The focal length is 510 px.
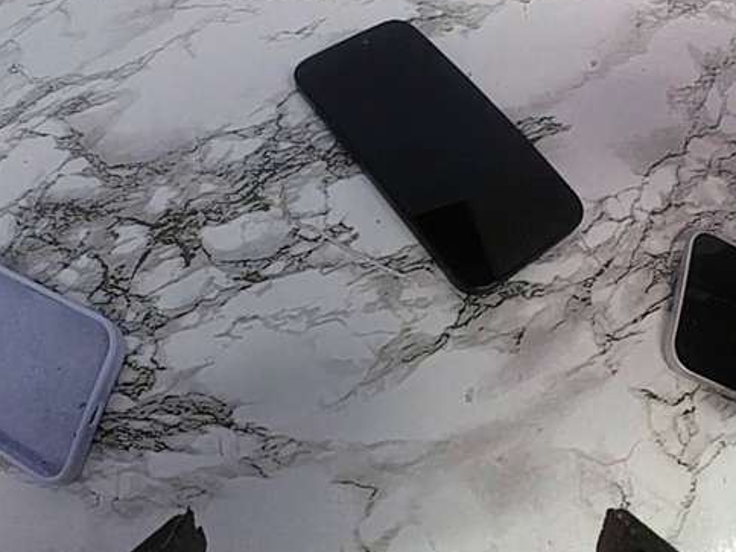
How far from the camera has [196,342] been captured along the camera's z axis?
20.2 cm

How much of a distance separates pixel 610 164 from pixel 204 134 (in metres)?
0.202

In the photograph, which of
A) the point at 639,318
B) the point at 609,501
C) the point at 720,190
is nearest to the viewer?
the point at 609,501

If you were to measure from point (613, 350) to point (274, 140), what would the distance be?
0.180 m

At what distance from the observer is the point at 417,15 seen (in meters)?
0.269

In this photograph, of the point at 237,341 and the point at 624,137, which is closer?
the point at 237,341

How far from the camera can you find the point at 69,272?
0.215m

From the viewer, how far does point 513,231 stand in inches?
8.26

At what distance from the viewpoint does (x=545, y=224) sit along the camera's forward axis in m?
0.211

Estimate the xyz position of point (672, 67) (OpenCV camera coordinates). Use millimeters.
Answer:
(185, -128, 257)

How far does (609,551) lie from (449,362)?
0.117 metres

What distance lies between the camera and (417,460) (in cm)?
18.4

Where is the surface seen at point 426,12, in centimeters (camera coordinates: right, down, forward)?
(3.2, -15.3, 27.0)

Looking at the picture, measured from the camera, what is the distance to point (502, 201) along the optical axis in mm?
215

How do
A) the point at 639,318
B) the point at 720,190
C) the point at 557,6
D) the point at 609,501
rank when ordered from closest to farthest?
the point at 609,501 < the point at 639,318 < the point at 720,190 < the point at 557,6

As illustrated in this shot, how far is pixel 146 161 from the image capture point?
23.5cm

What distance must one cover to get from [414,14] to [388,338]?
188 mm

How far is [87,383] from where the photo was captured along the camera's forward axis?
19.2cm

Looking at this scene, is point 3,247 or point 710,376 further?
point 3,247

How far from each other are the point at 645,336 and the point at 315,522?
0.513 feet

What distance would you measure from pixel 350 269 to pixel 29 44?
0.927 ft

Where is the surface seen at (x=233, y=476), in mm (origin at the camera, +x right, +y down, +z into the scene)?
(-52, 77, 182)

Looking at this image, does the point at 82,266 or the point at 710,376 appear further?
the point at 82,266
